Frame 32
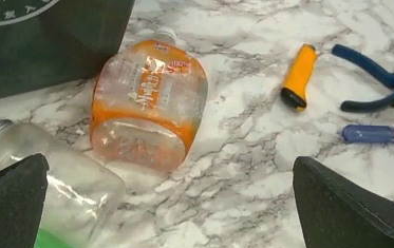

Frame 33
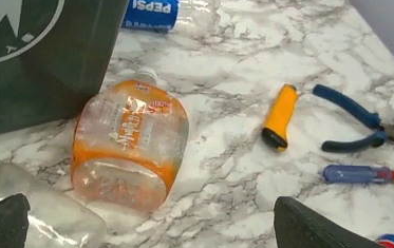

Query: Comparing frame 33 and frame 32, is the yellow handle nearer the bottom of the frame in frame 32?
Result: no
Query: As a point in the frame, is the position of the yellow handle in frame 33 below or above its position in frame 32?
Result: below
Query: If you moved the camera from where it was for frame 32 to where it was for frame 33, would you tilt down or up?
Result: up
